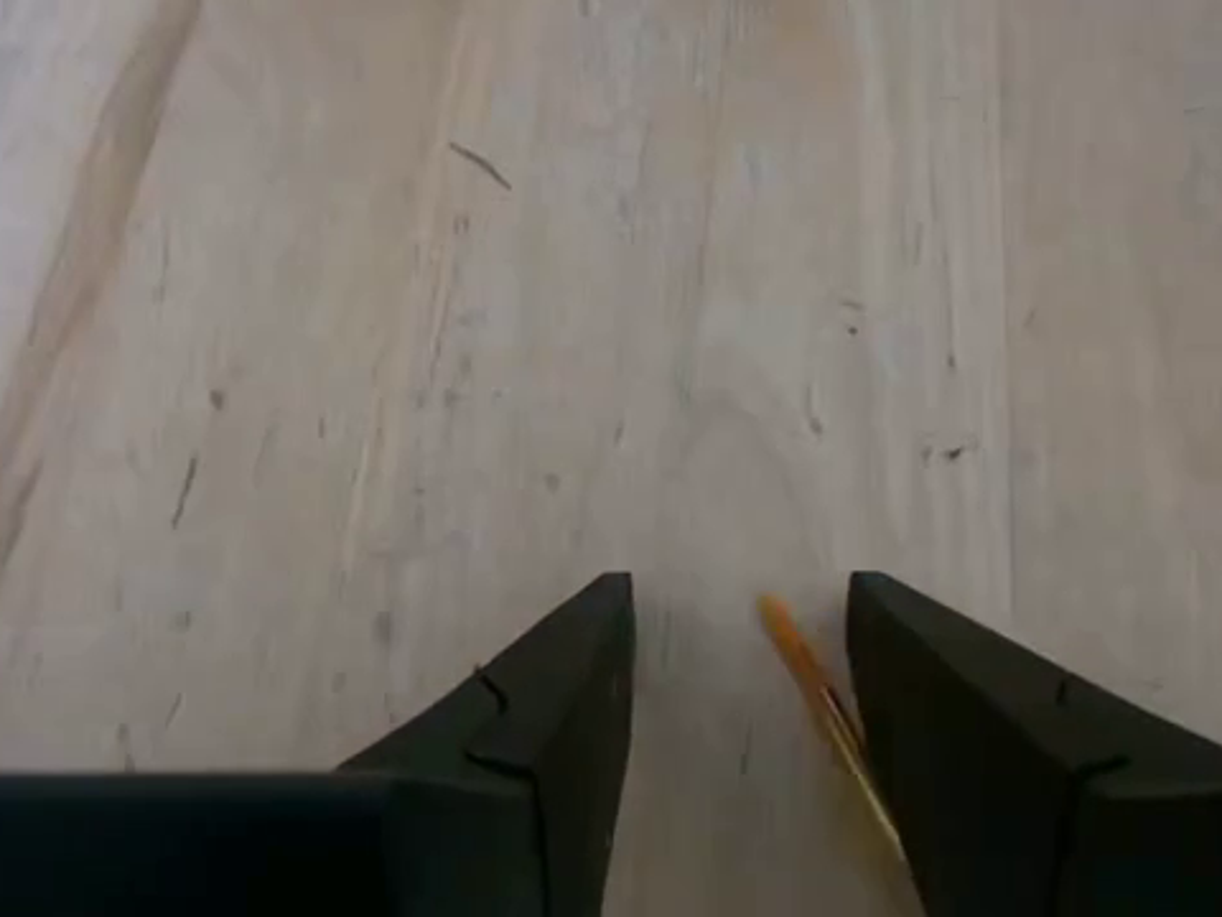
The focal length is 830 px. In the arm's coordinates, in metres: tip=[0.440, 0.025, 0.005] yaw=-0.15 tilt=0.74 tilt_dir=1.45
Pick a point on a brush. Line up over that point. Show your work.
Brush: pixel (821, 714)
Where the gripper would land: (736, 607)
Offset right in the picture ≈ 0.011 m
Offset up in the picture ≈ -0.013 m
Picture right, in the arm's axes = (cos(yaw), sin(yaw)) = (cos(-0.15), sin(-0.15)) = (0.989, -0.149)
Picture up, in the arm's axes = (-sin(yaw), cos(yaw)) = (0.149, 0.989)
Move = offset right · picture right + offset up · picture up = 0.011 · (0.989, -0.149) + (-0.013) · (0.149, 0.989) = (0.009, -0.014) m
New position = tip + move = (0.440, 0.025) + (0.009, -0.014) = (0.449, 0.011) m
Length of the move = √(0.009² + (-0.014)²) = 0.017 m
Already lined up (within 0.02 m)? 0.017 < 0.02, so yes
